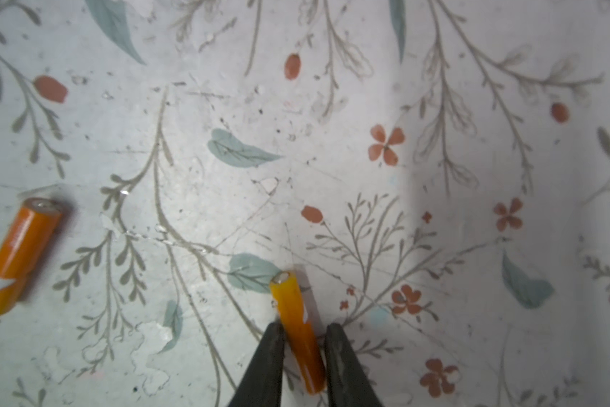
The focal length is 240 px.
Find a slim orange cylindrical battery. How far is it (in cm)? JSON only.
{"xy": [285, 288], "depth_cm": 9.0}
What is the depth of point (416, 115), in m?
0.088
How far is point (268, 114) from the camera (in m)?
0.087
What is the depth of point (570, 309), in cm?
9.9
